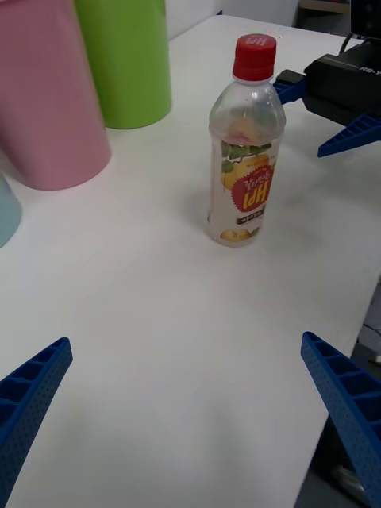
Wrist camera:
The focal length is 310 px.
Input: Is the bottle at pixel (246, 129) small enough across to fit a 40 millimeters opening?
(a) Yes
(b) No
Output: b
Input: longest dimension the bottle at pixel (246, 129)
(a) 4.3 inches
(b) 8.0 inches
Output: b
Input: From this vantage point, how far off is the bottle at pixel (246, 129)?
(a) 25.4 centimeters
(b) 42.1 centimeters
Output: a
